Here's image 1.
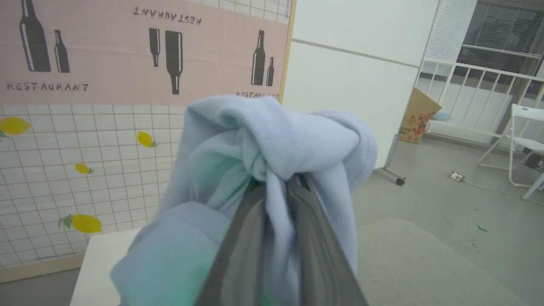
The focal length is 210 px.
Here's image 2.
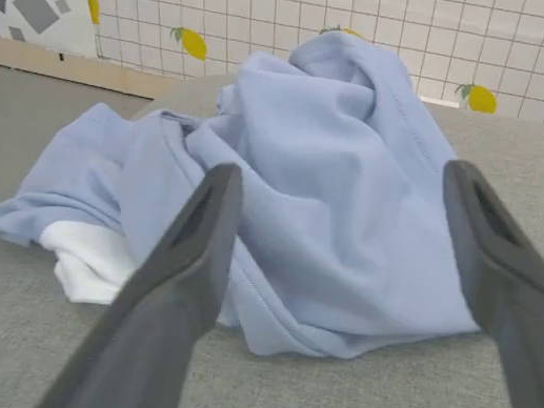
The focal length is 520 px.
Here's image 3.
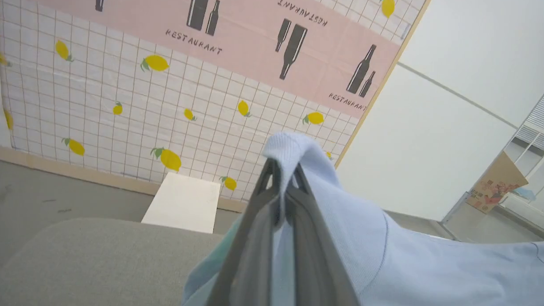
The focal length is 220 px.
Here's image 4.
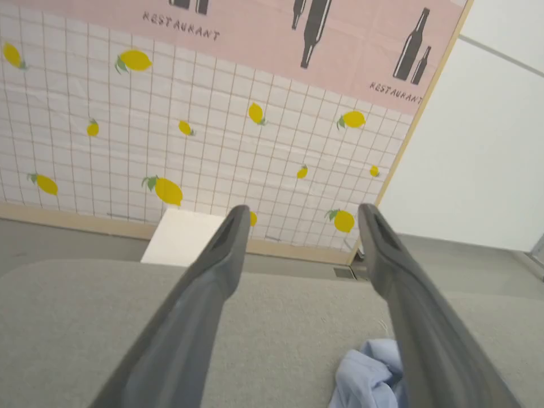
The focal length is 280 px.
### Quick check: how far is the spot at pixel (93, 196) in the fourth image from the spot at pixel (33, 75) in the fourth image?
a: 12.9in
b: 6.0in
a

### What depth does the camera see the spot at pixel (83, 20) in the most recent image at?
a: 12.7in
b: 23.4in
b

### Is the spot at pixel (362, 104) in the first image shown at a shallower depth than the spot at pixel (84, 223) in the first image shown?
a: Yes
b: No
b

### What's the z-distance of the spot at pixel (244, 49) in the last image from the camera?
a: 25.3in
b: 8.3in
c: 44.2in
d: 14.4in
a

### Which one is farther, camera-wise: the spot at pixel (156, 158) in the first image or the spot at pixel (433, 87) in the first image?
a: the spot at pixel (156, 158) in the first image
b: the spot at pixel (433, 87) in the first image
b

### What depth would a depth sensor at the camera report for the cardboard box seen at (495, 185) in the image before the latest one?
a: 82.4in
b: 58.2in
a

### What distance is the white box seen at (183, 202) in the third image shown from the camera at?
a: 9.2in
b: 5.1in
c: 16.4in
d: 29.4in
d

